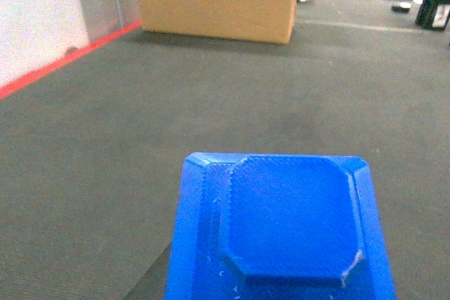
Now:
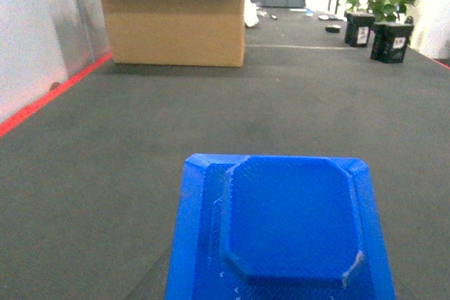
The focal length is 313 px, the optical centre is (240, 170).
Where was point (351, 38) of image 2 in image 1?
[426, 19]
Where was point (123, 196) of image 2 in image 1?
[103, 203]
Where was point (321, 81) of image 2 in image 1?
[385, 69]
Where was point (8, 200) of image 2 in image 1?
out of view
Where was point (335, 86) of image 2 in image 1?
[404, 76]
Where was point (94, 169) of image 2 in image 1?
[78, 159]
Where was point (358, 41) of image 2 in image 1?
[434, 23]
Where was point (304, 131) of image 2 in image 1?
[361, 133]
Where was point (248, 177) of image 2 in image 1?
moved
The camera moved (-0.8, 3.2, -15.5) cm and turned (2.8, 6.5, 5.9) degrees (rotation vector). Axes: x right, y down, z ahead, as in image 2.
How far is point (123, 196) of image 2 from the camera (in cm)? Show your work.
In image 1: (103, 203)
Lens distortion: small
Without the rotation = (103, 203) rotated by (-2.8, -6.5, -5.9) degrees = (62, 238)
Shift in x = 62 - 123 = -61 px
Pixels from centre = 62 - 240 = -178 px
Depth = (focal length * move right - pixels from centre * move ahead) / shift = (313 * (-0.8) - (-178) * (-15.5)) / (-61) = (-250.4 - 2759) / (-61) = -3009.4 / (-61) = 49.3 cm
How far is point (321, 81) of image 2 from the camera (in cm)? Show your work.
In image 1: (385, 69)
Lens distortion: small
Without the rotation = (385, 69) rotated by (-2.8, -6.5, -5.9) degrees = (333, 78)
Shift in x = 333 - 321 = 12 px
Pixels from centre = 333 - 240 = 93 px
Depth = (focal length * move right - pixels from centre * move ahead) / shift = (313 * (-0.8) - 93 * (-15.5)) / 12 = (-250.4 - (-1441.5)) / 12 = 1191.1 / 12 = 99.3 cm
